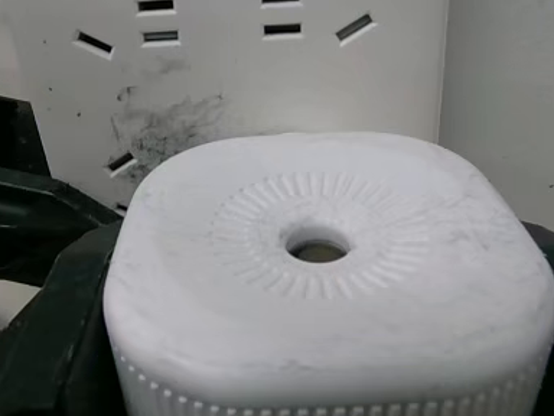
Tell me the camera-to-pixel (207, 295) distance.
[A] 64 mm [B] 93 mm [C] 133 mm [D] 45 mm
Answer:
[A]
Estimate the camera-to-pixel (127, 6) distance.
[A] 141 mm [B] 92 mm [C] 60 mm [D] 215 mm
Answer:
[B]
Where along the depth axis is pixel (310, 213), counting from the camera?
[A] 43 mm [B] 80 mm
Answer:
[B]
